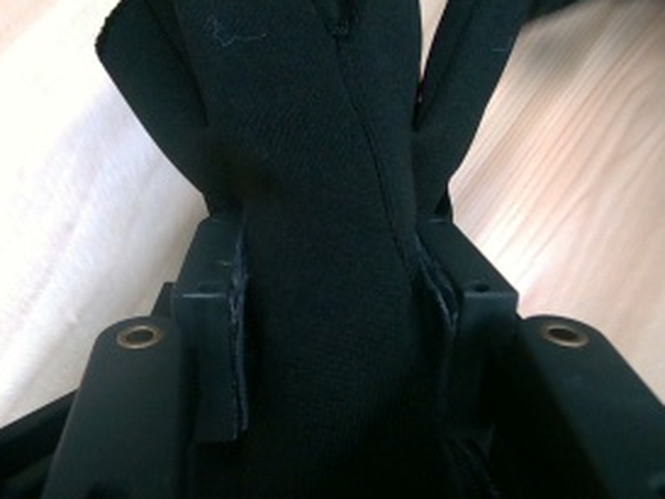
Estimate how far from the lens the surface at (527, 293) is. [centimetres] 18.2 cm
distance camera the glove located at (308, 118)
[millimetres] 93 mm
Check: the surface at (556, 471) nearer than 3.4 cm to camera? no
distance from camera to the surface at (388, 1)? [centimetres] 9.6 cm
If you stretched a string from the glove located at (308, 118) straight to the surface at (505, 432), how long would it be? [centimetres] 6.0 cm
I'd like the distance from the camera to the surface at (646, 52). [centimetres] 22.8 cm
